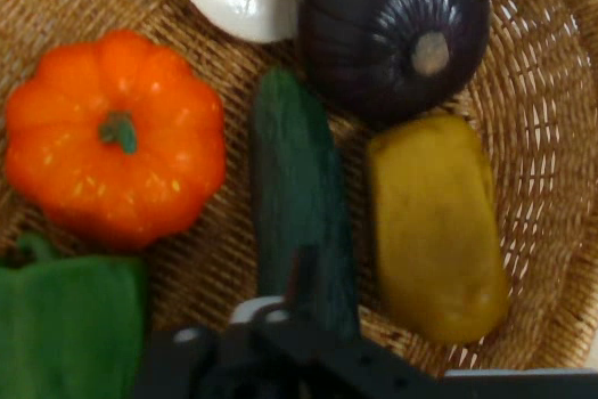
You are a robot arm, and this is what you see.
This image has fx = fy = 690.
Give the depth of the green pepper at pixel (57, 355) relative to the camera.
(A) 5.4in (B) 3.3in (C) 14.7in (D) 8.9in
D
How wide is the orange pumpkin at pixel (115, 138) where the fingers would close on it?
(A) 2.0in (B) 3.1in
B
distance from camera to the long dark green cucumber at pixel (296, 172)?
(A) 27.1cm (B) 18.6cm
A
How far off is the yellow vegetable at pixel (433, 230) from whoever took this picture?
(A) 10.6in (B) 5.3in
A
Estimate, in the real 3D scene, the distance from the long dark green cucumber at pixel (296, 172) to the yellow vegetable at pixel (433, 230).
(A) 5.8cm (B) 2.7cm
A
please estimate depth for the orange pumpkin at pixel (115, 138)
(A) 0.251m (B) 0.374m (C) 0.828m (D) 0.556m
A
